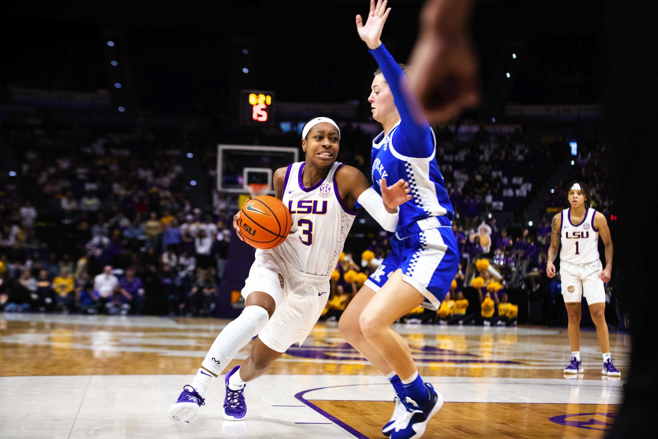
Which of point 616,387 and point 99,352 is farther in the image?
point 99,352

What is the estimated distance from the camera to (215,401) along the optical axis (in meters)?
4.51

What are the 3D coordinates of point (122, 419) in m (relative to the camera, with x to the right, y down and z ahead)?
(-1.26, 1.22, 3.75)

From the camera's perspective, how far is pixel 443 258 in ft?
11.4

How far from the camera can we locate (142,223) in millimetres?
17906

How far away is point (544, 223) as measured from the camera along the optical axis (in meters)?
15.5

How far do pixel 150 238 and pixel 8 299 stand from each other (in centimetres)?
409

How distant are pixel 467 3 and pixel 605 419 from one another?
3.77m

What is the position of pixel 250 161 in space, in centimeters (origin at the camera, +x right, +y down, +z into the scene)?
(-172, -127, 1350)

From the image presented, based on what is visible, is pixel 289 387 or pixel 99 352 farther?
pixel 99 352

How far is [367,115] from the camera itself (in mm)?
25531

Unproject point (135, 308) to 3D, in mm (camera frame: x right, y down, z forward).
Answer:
(-4692, 2158, 14844)

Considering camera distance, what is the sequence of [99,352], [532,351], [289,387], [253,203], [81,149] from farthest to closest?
[81,149], [532,351], [99,352], [289,387], [253,203]

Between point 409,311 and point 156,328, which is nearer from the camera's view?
point 409,311

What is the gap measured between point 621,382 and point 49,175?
66.0 feet

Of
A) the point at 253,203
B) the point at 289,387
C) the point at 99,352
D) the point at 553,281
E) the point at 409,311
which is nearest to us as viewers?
the point at 409,311

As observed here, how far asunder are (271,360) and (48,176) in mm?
19879

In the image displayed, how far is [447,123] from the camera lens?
1339 mm

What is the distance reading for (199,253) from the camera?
16.2 m

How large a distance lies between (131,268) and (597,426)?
41.7 feet

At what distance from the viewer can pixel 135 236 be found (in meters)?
17.3

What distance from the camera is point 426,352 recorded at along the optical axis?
8055 millimetres

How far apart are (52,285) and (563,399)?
13290 mm
